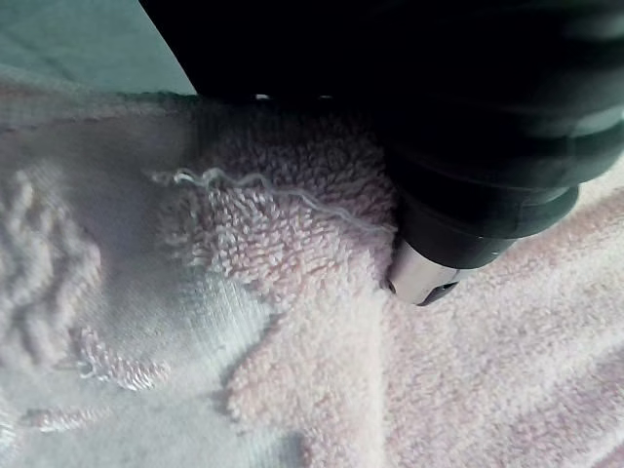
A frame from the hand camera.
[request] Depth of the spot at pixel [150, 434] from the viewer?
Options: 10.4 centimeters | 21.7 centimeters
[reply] 10.4 centimeters
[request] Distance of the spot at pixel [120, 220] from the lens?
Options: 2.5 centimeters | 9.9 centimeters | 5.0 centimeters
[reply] 9.9 centimeters
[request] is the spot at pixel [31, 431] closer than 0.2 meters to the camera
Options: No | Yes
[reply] Yes
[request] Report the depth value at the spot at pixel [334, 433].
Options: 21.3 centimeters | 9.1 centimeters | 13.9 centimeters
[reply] 9.1 centimeters
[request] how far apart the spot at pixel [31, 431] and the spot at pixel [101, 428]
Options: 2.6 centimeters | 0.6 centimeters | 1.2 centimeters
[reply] 2.6 centimeters
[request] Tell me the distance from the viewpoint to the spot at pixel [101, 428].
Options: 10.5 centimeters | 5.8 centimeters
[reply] 10.5 centimeters
